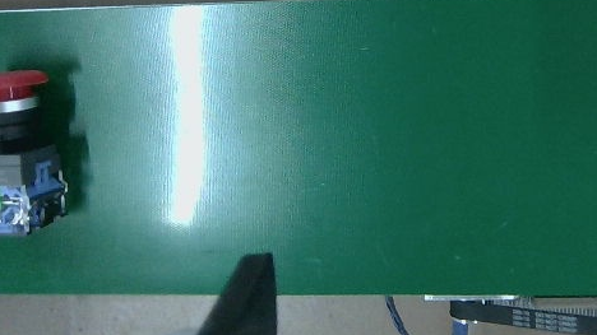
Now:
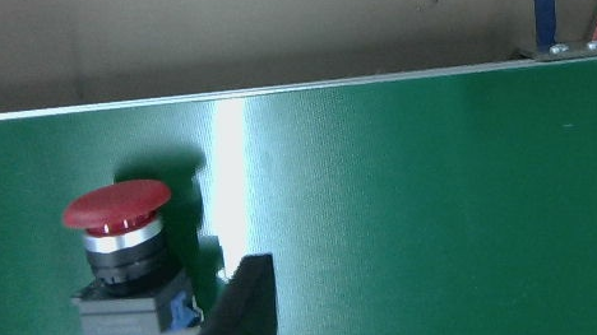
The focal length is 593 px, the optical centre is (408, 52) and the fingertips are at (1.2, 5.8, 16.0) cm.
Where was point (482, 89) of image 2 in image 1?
[381, 12]
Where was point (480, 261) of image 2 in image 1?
[369, 157]
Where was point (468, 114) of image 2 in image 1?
[369, 31]
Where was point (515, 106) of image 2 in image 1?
[408, 27]
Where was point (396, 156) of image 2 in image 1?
[305, 63]
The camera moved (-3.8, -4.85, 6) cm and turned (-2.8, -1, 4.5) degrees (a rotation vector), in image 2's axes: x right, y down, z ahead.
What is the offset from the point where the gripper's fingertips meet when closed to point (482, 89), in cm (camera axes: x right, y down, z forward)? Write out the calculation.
Match in image 1: (381, 12)
Lens distortion: small
With the camera's turn undone = (381, 12) rotated by (2.8, 1, -4.5) degrees = (387, -15)
Disparity in y = -15 - 89 = -104 px
Pixels from centre = -15 - 52 = -67 px
Depth = (focal length * move down - pixels from centre * move ahead) / disparity = (593 * (-4.85) - (-67) * 6) / (-104) = (-2876.05 - (-402)) / (-104) = -2474.05 / (-104) = 23.8 cm
Right of the camera = (x - centre x) * depth / focal length = (482 - 408) * 23.8 / 593 = 3.0 cm
Down from the camera = (y - centre y) * depth / focal length = (89 - 52) * 23.8 / 593 = 1.5 cm
From the fingertips = (right, down, depth) - fingertips = (3.0, 1.5, 23.8) - (1.2, 5.8, 16.0) = (1.8, -4.3, 7.8) cm
If I closed now, would that point be between the fingertips? no
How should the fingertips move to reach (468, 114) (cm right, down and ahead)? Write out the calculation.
Match in image 1: (369, 31)
Lens distortion: small
With the camera's turn undone = (369, 31) rotated by (2.8, 1, -4.5) degrees = (377, 5)
Disparity in y = 5 - 114 = -109 px
Pixels from centre = 5 - 52 = -47 px
Depth = (focal length * move down - pixels from centre * move ahead) / disparity = (593 * (-4.85) - (-47) * 6) / (-109) = (-2876.05 - (-282)) / (-109) = -2594.05 / (-109) = 23.8 cm
Right of the camera = (x - centre x) * depth / focal length = (468 - 408) * 23.8 / 593 = 2.4 cm
Down from the camera = (y - centre y) * depth / focal length = (114 - 52) * 23.8 / 593 = 2.5 cm
From the fingertips = (right, down, depth) - fingertips = (2.4, 2.5, 23.8) - (1.2, 5.8, 16.0) = (1.2, -3.3, 7.8) cm
If I closed now, would that point be between the fingertips? no
